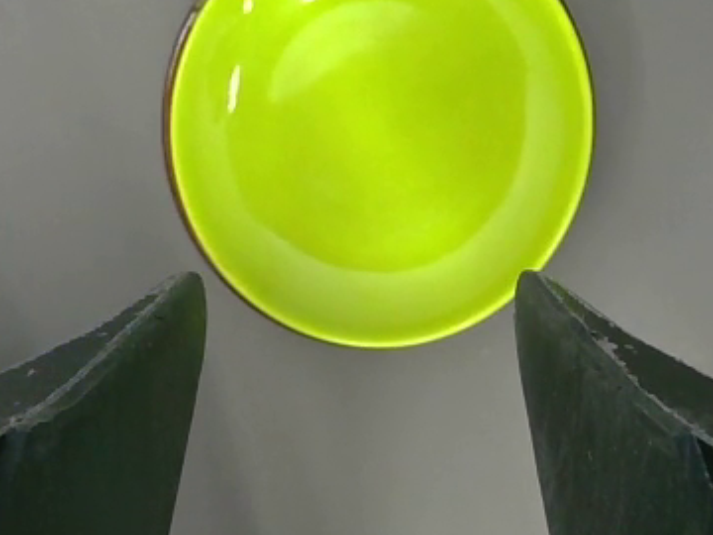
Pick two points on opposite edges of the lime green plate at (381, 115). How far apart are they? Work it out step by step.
Real size ≈ 15.3 cm
Edges: (165, 121), (593, 121)
Size in the image = 593 − 165 = 428 px
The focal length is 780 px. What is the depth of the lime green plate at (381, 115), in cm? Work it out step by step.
Depth = focal length × real size / size in the image = 780 × 15.3 / 428 = 27.9 cm
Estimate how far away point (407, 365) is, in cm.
29.0
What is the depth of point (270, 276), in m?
0.28
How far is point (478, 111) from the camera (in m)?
0.27
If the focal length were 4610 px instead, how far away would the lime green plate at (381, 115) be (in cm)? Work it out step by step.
Depth = focal length × real size / size in the image = 4610 × 15.3 / 428 = 164.8 cm
